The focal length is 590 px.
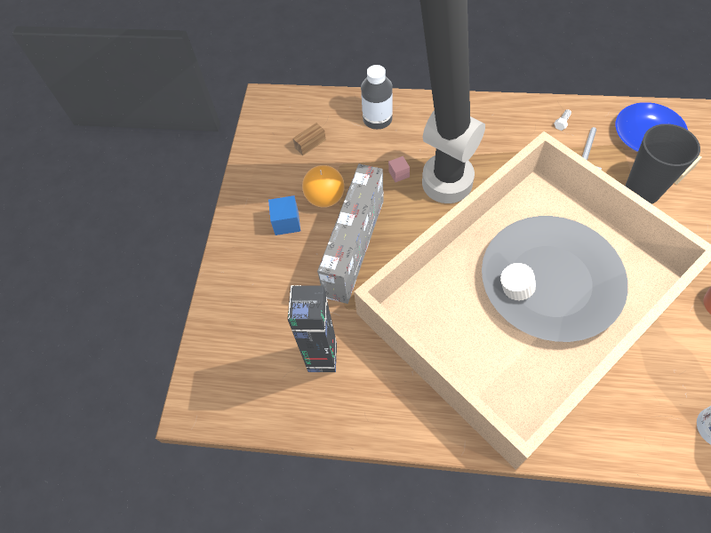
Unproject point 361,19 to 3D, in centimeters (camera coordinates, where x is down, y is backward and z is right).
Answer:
(-91.4, -217.7, 2.1)

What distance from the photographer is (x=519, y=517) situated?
1.342m

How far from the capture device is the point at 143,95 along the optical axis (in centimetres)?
183.3

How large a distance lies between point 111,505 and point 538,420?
1.097 m

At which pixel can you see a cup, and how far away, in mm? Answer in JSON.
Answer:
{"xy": [667, 149], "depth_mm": 894}

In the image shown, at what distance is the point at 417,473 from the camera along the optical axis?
1399mm

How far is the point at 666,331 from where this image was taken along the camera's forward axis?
0.828 meters

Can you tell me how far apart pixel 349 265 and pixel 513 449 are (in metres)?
0.317

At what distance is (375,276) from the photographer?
81.0 cm

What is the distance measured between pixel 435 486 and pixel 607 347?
71.4cm

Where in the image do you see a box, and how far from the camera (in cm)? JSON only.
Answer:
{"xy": [313, 327], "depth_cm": 68.4}

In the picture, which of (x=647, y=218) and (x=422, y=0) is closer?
(x=422, y=0)

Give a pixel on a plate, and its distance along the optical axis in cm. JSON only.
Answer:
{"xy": [563, 278], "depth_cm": 86.8}

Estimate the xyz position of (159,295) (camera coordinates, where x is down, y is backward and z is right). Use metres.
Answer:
(0.082, -1.669, -0.555)

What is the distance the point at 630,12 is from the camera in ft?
6.932

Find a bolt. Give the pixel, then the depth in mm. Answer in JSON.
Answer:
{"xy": [563, 120], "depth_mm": 998}

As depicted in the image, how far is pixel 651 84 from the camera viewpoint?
1944mm

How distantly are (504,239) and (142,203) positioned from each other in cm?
129.6

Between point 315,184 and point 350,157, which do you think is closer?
point 315,184

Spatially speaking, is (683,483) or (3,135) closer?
(683,483)

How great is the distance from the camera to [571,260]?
0.882m
